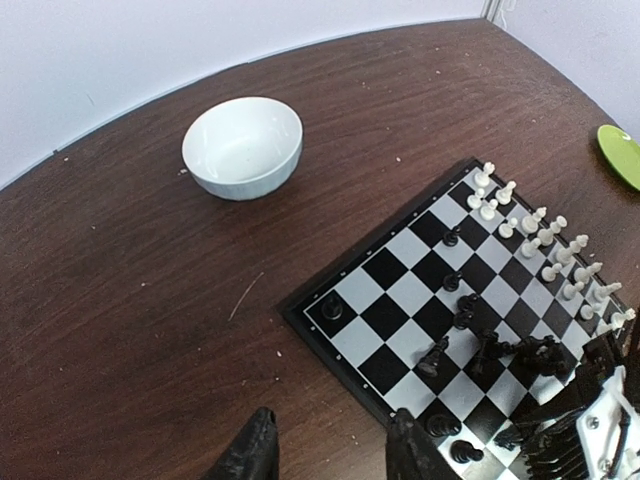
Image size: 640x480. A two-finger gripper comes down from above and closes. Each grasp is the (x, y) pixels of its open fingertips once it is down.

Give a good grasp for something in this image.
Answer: [[493, 198], [514, 193]]

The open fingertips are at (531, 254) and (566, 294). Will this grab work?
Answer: No

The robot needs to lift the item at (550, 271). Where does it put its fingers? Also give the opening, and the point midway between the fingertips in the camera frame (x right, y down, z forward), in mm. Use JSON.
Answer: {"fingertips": [[537, 260], [561, 288]], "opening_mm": 40, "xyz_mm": [224, 24, 293]}

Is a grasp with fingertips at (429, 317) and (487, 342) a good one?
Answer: No

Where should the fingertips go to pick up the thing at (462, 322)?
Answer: [[447, 301], [483, 321]]

